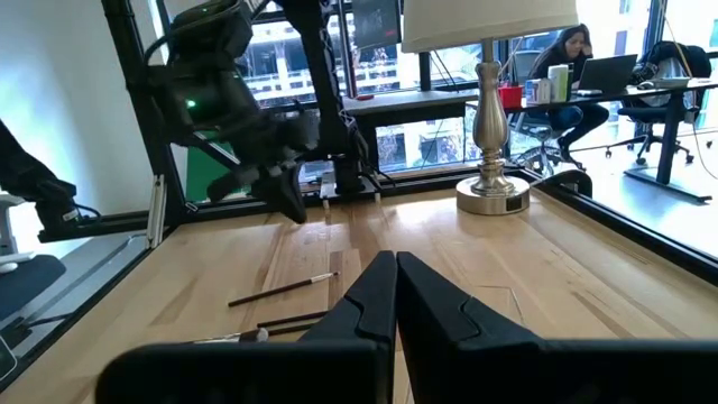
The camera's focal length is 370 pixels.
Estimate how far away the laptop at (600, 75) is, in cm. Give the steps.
True span ≈ 33.7 cm
Opposite edges: (581, 78), (630, 73)
Span in pixels = sqrt((630 - 581)^2 + (78 - 73)^2) = 49 px
Distance from the camera = focal length * true span / span in pixels = 370 * 33.7 / 49 = 254.5 cm
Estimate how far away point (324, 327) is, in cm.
6.3
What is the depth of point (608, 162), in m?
3.601
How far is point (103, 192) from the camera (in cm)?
316.4
